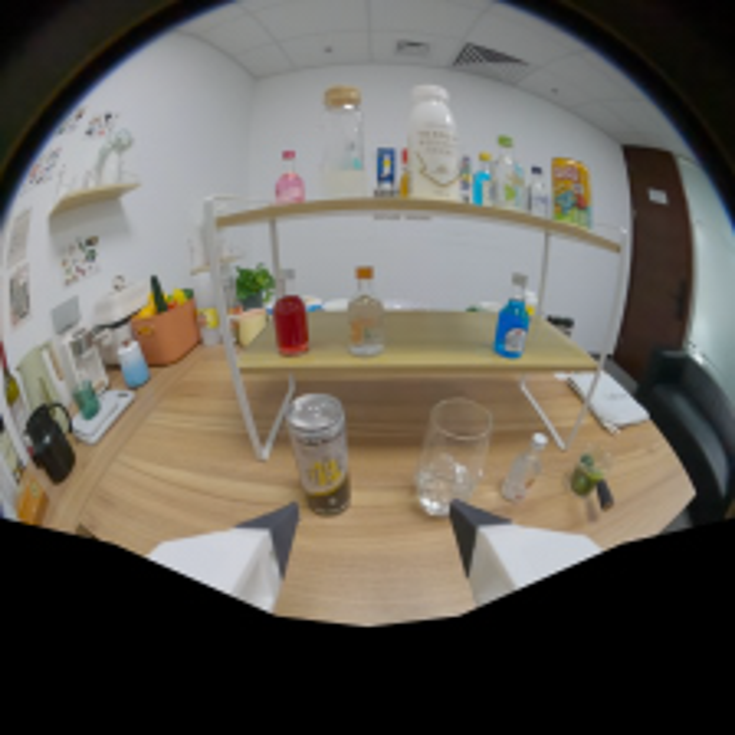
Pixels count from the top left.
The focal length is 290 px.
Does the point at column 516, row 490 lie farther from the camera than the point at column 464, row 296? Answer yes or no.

no

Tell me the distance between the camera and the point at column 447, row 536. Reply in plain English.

The depth is 10.9 inches.

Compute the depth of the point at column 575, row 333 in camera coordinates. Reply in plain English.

85.4 inches from the camera.

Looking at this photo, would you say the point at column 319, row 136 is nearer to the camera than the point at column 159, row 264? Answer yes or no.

no

